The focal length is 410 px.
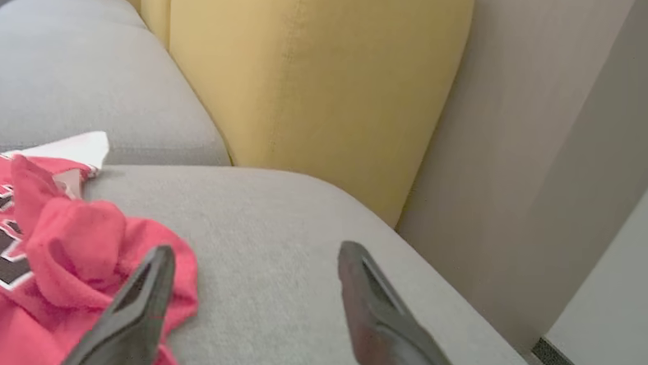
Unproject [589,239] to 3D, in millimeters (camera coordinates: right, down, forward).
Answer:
(411, 92, 702)

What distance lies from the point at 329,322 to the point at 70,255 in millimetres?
166

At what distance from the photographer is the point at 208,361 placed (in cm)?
21.0

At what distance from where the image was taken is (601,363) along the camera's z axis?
0.730 metres

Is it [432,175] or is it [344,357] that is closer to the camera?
[344,357]

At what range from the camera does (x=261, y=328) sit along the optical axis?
0.802ft

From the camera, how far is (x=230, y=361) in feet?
0.707

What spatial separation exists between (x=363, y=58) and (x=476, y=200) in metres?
0.282

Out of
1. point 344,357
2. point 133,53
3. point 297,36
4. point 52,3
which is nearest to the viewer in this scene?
point 344,357

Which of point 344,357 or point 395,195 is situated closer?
point 344,357

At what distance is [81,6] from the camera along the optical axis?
153.1cm

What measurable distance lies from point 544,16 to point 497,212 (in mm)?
264

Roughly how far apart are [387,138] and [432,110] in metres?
0.083

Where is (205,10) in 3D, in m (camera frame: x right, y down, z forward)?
(-0.259, -0.376, 0.893)

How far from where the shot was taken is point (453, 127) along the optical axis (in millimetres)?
716

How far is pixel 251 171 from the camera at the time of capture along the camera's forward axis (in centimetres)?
49.4

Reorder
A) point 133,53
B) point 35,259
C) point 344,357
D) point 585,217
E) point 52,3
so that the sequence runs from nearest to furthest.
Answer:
point 35,259 < point 344,357 < point 585,217 < point 133,53 < point 52,3

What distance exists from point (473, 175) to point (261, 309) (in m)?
0.508

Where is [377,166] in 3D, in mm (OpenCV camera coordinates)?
(82, -25, 686)

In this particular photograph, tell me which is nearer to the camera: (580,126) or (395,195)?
(580,126)

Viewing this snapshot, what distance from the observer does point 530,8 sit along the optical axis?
0.611m

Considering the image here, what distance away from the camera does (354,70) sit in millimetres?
587

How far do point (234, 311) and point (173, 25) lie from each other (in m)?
1.388
